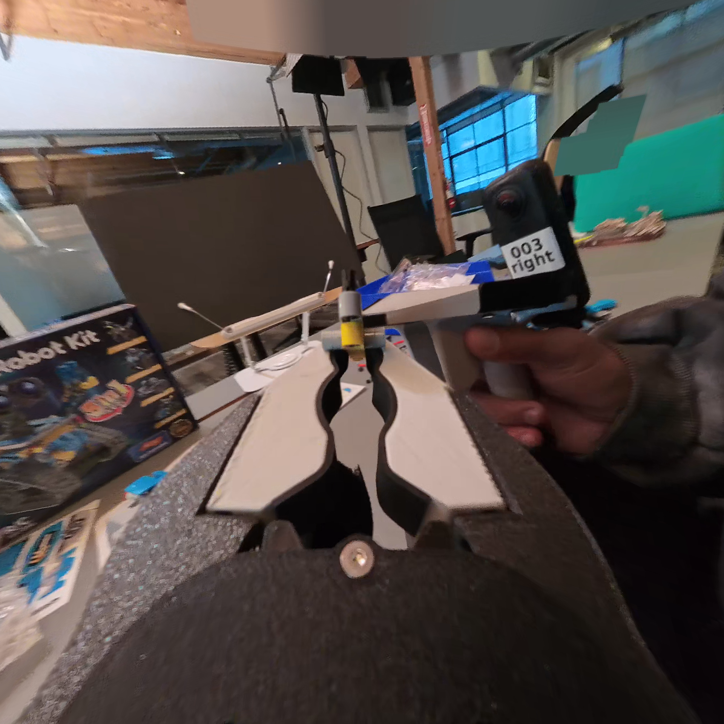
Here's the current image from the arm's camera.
* **closer to camera (point (x=173, y=273) vs point (x=61, y=9)):** Point (x=173, y=273).
* **camera depth of point (x=671, y=169):** 94.6cm.
* **lens-to-point (x=237, y=261) distance:** 58.2cm.
* **distant one of point (x=279, y=481), point (x=408, y=332):** Point (x=408, y=332).
* **depth reading for point (x=163, y=499):** 6.5cm.
